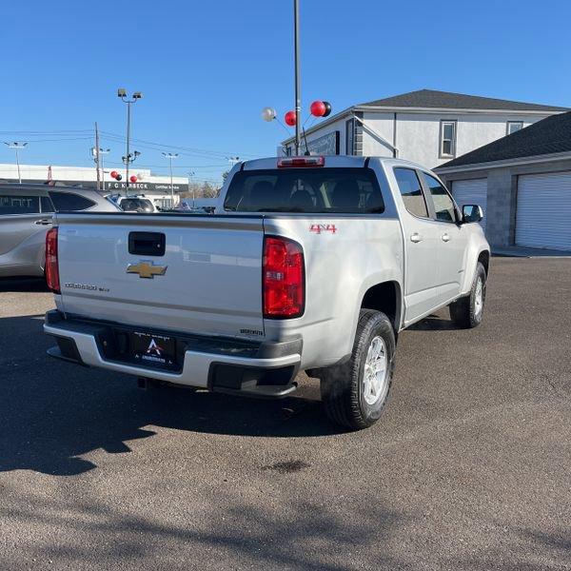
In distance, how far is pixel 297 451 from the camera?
3801 millimetres

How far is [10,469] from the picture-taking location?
11.5 feet

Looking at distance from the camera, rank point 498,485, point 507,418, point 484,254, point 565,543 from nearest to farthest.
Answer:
point 565,543
point 498,485
point 507,418
point 484,254

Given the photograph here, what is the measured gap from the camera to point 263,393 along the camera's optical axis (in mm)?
3309

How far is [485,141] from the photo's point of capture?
2988 centimetres

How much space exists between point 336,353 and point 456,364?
2.52 metres

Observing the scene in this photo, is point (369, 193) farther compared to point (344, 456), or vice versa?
point (369, 193)

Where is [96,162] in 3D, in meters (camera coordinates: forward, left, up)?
(52.75, 17.25, 11.26)

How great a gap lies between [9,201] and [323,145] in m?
26.3

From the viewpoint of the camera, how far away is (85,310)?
3.98 metres

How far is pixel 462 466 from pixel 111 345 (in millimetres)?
2364

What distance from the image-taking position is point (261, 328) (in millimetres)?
3271

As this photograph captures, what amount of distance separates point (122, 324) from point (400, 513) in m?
2.08

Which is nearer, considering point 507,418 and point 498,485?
point 498,485

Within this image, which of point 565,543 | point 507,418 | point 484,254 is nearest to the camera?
point 565,543

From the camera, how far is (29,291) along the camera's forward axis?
9.86 meters

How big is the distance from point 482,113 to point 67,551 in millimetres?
30653

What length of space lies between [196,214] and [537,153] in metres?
17.7

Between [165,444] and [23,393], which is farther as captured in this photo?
[23,393]

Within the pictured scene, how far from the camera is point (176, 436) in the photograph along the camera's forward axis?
4.04 metres

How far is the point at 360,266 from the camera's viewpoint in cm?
380

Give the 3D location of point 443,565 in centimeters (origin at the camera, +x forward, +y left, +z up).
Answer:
(262, -71, -127)

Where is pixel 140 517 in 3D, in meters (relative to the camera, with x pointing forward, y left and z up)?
(3.01, 0.76, -1.21)
